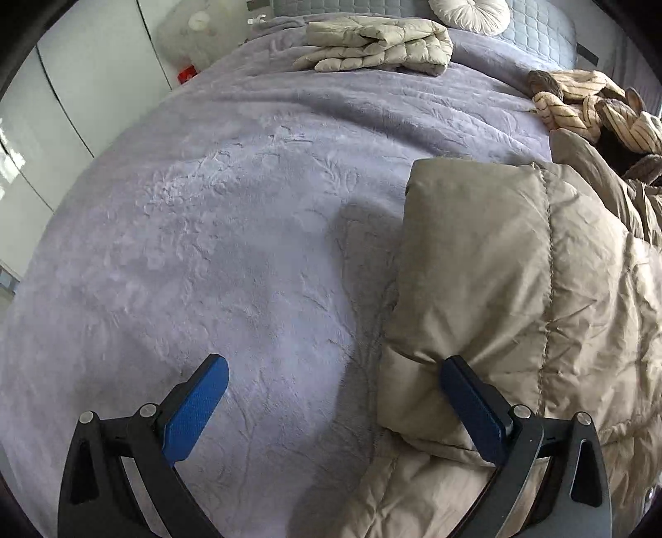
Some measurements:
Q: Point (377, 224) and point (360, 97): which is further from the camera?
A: point (360, 97)
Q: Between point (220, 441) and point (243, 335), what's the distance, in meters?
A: 0.064
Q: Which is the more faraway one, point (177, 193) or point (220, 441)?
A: point (177, 193)
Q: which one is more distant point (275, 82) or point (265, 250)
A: point (275, 82)
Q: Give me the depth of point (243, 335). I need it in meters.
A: 0.140
